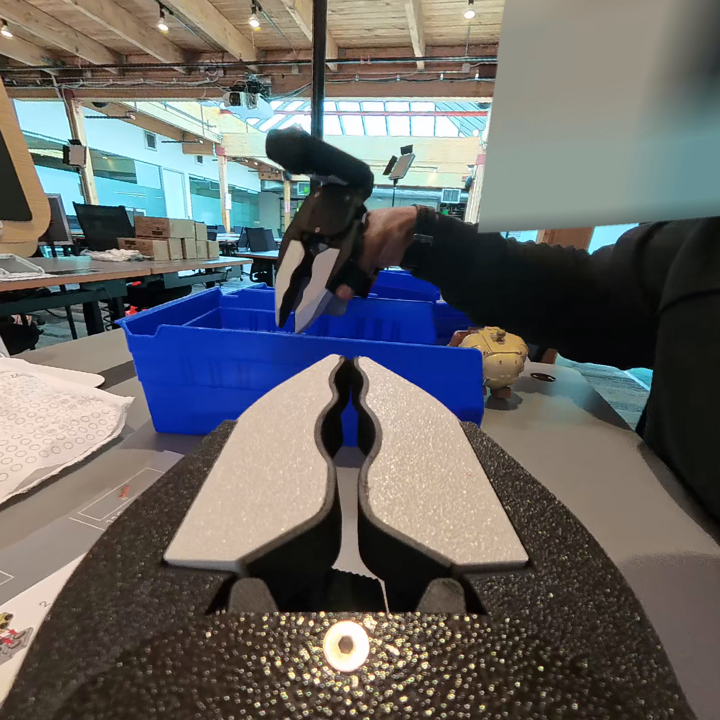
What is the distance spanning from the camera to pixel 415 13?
4.396 metres

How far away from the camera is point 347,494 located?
26.2 cm

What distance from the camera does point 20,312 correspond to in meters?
1.518

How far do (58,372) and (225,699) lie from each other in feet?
1.689

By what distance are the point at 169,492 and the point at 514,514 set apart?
0.224 ft

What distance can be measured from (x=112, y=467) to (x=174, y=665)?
0.284 m

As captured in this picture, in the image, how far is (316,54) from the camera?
139.0 centimetres

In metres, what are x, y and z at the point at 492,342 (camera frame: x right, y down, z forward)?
(0.155, -0.018, 0.440)

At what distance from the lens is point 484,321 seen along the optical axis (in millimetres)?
472

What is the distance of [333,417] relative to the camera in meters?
0.100

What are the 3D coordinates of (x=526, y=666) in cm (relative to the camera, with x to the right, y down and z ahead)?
(2.1, 3.9, 4.4)

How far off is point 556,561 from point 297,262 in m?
0.377

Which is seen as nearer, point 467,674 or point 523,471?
point 467,674

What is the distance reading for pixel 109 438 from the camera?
0.972ft

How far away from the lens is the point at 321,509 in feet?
0.226

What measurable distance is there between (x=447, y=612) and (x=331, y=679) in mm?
19

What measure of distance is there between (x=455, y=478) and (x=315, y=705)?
0.047 m

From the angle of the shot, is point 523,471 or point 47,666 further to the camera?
point 523,471

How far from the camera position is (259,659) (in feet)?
0.143

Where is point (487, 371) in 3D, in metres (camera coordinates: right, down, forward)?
(0.146, 0.016, 0.429)
